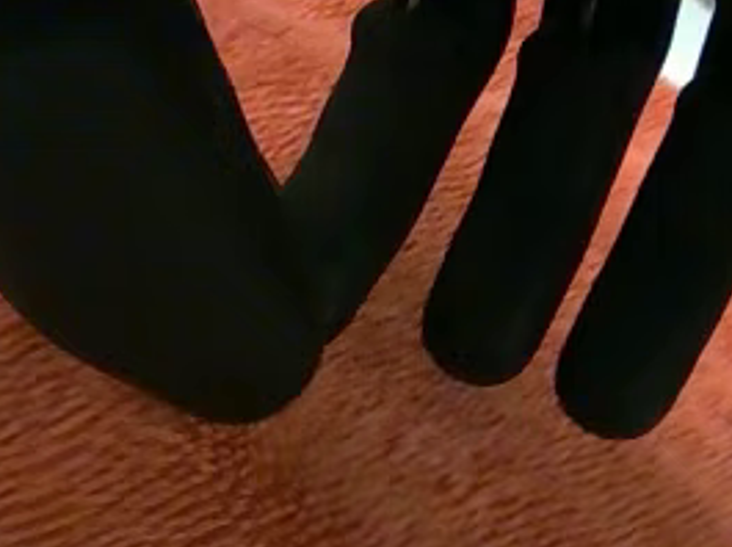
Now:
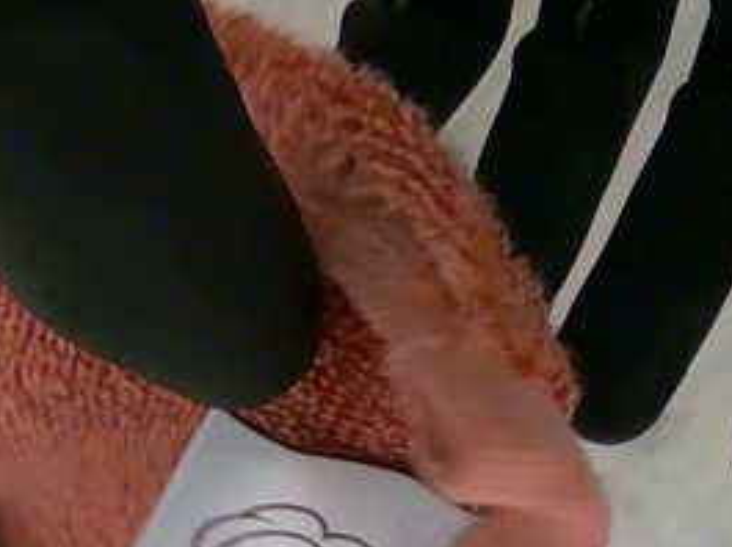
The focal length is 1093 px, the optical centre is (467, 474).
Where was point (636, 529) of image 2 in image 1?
out of view
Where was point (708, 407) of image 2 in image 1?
out of view
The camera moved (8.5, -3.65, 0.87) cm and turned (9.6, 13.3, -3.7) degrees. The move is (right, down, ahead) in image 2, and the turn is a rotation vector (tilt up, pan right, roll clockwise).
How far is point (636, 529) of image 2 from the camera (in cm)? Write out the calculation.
Match in image 1: out of view, so can't triangulate
Depth ≈ 60.1 cm
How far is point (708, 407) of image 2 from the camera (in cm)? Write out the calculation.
Match in image 1: out of view, so can't triangulate
Depth ≈ 58.1 cm
